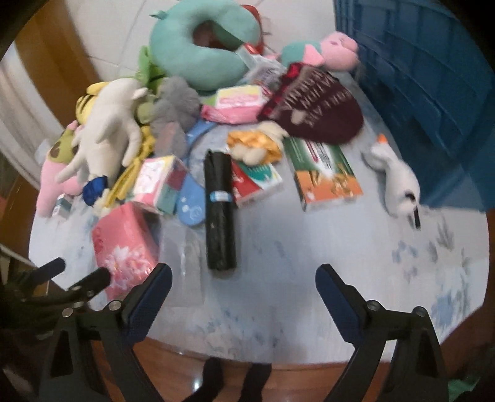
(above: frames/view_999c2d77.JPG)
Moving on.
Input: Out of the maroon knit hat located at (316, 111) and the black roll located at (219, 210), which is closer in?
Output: Going with the black roll.
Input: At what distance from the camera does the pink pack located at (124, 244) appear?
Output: 7.4 inches from the camera.
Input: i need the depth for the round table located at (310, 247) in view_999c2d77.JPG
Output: Depth: 8.5 inches.
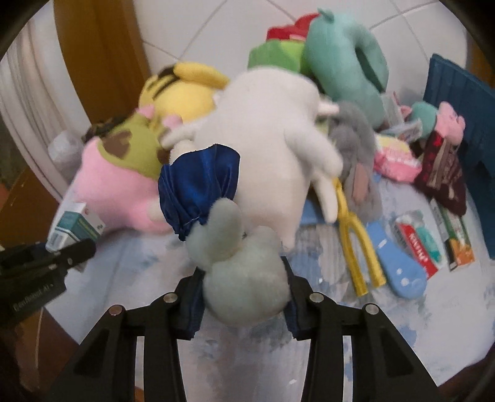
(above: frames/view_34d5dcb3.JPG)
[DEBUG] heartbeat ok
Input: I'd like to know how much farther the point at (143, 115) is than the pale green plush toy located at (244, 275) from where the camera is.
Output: By about 6.6 inches.
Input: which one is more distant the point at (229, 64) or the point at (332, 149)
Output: Farther: the point at (229, 64)
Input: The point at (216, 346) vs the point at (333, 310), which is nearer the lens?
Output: The point at (333, 310) is in front.
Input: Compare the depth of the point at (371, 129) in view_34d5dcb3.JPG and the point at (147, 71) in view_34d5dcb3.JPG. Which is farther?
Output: The point at (147, 71) in view_34d5dcb3.JPG sits farther back.
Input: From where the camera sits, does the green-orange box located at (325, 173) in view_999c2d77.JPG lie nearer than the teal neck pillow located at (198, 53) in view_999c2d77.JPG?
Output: Yes.
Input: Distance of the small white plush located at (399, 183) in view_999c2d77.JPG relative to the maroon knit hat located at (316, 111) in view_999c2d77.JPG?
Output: The distance is about 7.0 inches.
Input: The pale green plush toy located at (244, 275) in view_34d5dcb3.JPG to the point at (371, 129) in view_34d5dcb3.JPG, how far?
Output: ~11.9 inches
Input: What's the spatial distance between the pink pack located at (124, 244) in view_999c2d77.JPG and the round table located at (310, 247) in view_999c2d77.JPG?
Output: It comes to 8.6 inches.
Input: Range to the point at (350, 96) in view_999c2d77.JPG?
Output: Roughly 10.5 inches.
